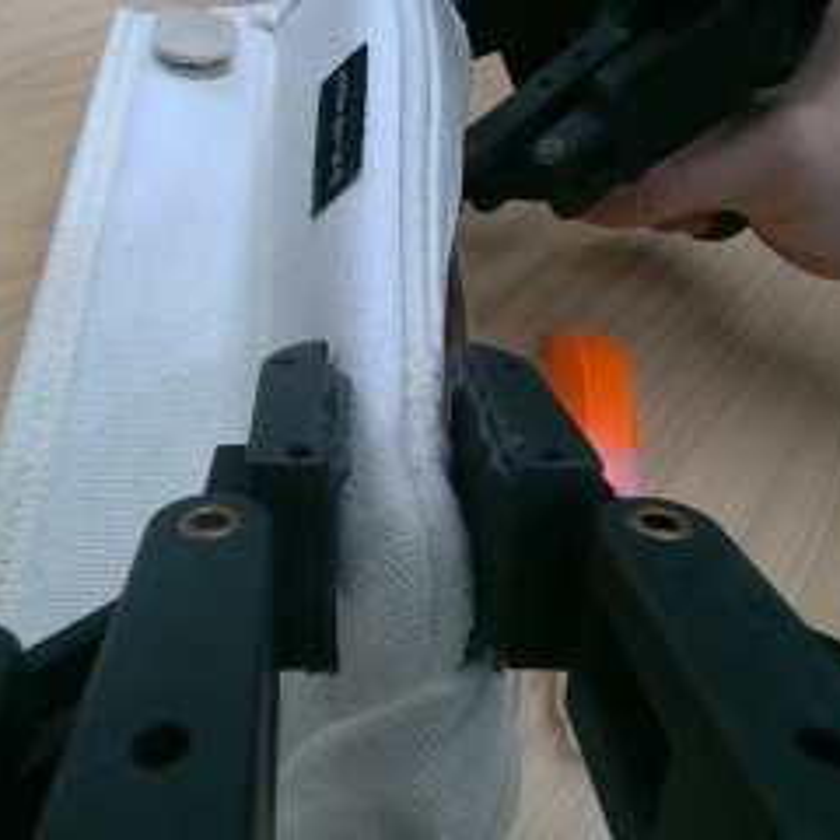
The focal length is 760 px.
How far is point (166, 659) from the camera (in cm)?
5.9
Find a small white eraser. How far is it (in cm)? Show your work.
Location: (190, 36)
Edge pixels: (155, 38), (236, 38)
Span in pixels = 236 − 155 = 81 px
True span ≈ 2.5 cm
Distance from the camera = focal length × true span / span in pixels = 760 × 2.5 / 81 = 23.5 cm
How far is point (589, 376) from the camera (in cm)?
22.1
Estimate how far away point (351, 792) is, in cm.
9.7
